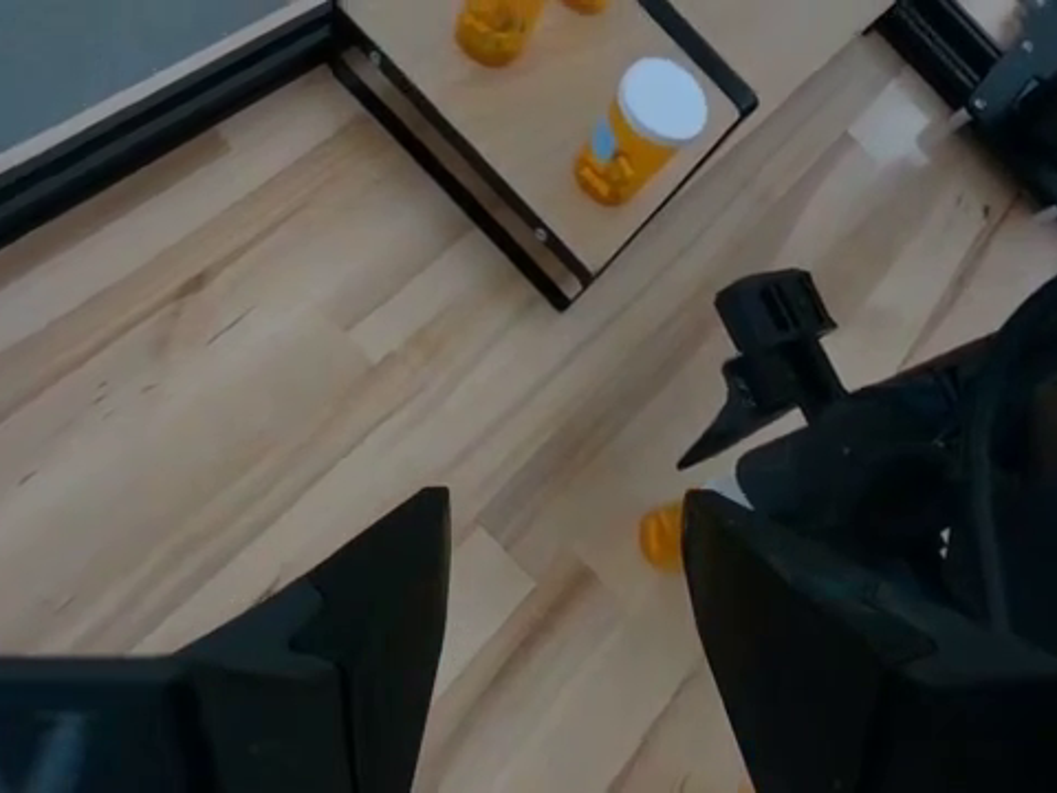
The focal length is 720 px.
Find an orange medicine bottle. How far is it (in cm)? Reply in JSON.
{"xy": [657, 113], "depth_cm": 33.0}
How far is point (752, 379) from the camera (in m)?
0.30
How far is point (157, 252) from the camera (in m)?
0.35
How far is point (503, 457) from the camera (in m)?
0.38
